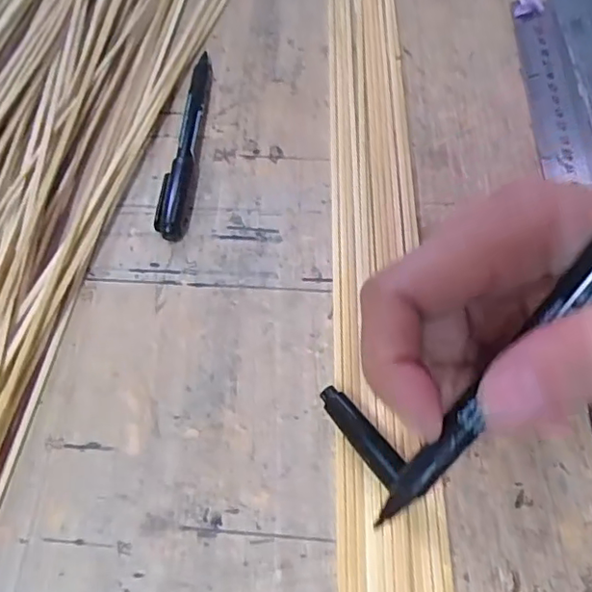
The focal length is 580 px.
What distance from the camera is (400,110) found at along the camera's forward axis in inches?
12.45

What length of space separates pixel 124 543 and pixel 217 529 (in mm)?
33

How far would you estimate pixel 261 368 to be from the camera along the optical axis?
0.784ft

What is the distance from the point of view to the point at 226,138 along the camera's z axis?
1.001 feet

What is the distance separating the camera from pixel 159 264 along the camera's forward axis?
0.263m

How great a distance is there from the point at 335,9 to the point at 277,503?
0.983ft

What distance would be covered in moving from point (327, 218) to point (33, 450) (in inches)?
6.38

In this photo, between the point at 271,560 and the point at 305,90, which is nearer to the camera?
the point at 271,560

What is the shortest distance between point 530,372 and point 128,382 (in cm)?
15.6

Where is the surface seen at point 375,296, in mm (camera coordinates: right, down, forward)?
(21, 0, 157)

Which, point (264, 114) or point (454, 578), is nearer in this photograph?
point (454, 578)

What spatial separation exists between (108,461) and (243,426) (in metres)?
0.052

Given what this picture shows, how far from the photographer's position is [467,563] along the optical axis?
0.205 m

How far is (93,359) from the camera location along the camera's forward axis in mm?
238

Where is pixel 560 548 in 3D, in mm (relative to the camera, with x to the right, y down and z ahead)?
(91, 87, 209)

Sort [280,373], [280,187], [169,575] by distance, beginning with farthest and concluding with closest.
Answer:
[280,187]
[280,373]
[169,575]

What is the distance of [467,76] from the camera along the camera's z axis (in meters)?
0.336

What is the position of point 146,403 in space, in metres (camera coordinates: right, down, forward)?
(-0.059, 0.043, 0.230)

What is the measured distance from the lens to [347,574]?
201 millimetres

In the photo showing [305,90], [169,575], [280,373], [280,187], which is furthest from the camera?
[305,90]

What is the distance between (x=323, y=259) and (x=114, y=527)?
0.460 ft

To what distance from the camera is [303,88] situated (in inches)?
12.86

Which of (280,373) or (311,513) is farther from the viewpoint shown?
(280,373)
